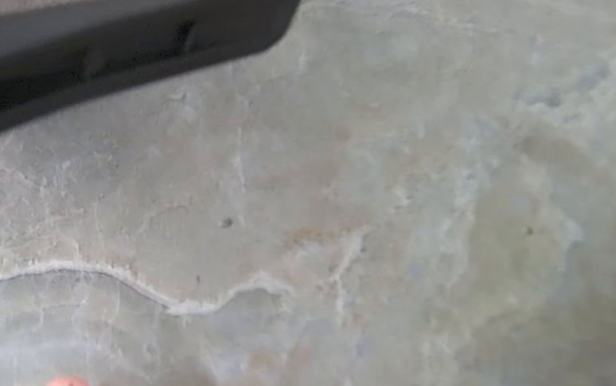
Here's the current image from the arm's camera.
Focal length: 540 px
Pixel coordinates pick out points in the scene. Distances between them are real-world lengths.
* **line length point [14, 359] to point [364, 340]:** 3 inches.
* **point [524, 161]/point [201, 287] closer to camera:** Point [201, 287].
* **depth reading for point [520, 151]:** 6 inches.
